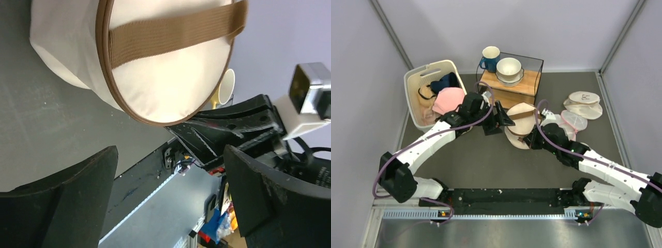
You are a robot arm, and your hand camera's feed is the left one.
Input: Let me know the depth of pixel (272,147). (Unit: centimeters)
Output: The camera is 21.1 centimeters from pixel (272,147).
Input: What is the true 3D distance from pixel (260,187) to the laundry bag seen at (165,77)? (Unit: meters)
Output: They're about 0.126 meters apart.
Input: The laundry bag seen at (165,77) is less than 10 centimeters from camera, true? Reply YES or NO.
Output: NO
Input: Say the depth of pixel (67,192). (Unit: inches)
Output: That's 3.0 inches.
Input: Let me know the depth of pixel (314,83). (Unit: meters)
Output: Roughly 0.178 meters.
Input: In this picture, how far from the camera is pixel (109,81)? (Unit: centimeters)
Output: 14.3 centimeters from the camera.
